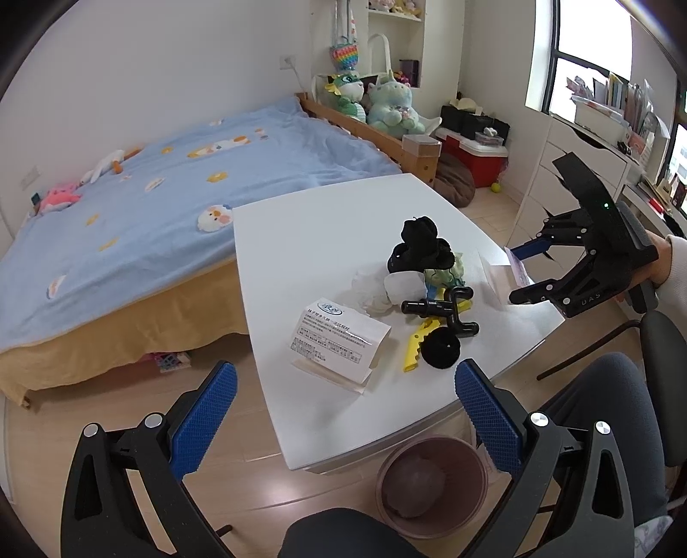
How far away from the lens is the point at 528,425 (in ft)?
0.20

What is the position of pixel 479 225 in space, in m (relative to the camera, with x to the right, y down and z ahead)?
(0.682, -0.336, 1.210)

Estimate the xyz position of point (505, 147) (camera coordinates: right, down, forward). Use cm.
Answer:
(103.7, -94.0, 130.9)

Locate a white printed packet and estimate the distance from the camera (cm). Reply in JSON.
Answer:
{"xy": [339, 339], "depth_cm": 19.0}

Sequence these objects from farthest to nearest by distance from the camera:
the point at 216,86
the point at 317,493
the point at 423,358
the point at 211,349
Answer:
1. the point at 216,86
2. the point at 211,349
3. the point at 317,493
4. the point at 423,358

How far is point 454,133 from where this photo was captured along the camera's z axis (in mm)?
1358

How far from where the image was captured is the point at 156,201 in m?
0.60

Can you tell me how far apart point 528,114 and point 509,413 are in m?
1.79

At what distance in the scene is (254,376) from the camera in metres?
0.70

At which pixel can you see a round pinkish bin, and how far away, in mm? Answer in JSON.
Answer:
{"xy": [432, 485], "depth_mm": 468}

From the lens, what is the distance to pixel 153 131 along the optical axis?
96.1cm

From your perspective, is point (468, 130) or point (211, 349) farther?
point (468, 130)

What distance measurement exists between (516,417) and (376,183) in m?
0.44

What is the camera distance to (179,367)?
70.0 centimetres

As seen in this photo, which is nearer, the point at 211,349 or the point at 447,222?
the point at 447,222

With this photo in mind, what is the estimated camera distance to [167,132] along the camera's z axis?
1007 mm

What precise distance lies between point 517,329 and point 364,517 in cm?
26.4

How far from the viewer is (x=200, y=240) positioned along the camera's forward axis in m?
0.45

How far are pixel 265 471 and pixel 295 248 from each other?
564mm
